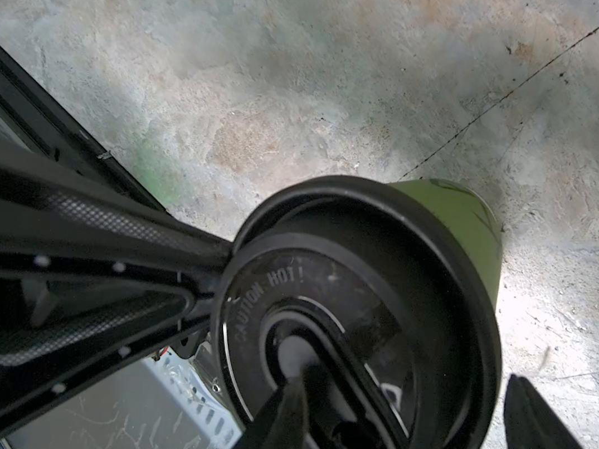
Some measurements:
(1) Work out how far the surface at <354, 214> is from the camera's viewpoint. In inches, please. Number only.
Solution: 3.9
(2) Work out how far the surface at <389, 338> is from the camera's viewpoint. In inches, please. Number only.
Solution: 3.4
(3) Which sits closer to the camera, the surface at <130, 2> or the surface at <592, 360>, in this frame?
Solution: surface at <592, 360>
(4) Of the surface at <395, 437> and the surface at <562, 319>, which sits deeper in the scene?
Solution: surface at <562, 319>
